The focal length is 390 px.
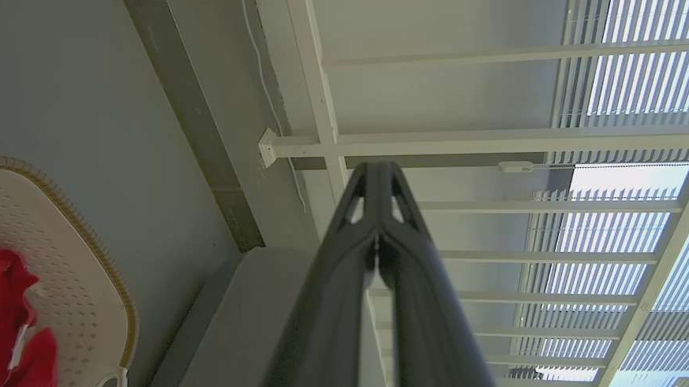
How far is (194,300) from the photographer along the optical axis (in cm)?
80.1

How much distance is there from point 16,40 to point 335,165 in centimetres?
61.6

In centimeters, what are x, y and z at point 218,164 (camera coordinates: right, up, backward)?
(-25.7, 6.2, -79.2)

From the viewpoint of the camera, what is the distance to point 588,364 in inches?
58.60

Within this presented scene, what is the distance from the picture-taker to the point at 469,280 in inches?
55.11

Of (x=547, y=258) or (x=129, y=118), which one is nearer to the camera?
(x=129, y=118)

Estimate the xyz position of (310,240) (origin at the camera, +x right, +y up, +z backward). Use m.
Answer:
(-0.107, -0.150, -1.270)

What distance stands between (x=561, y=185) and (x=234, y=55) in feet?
3.093

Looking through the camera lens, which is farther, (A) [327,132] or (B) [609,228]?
(B) [609,228]

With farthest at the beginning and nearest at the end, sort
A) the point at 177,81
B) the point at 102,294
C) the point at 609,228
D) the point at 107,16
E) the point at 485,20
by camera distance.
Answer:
1. the point at 609,228
2. the point at 485,20
3. the point at 177,81
4. the point at 107,16
5. the point at 102,294

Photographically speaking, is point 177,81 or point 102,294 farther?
point 177,81

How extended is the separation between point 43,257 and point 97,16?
14.33 inches

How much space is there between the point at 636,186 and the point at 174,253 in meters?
1.201

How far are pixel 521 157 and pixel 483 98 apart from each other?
19.7 centimetres

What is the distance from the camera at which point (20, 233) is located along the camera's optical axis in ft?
1.264

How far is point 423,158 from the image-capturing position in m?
1.089

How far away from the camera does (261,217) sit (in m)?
0.925

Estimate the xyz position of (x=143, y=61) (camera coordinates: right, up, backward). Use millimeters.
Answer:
(-345, 227, -644)

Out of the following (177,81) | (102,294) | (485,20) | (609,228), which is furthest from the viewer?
(609,228)

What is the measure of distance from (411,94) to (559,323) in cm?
104.7

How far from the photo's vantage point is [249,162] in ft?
2.852

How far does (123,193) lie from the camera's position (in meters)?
0.620

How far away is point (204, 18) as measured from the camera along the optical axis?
68.7 cm
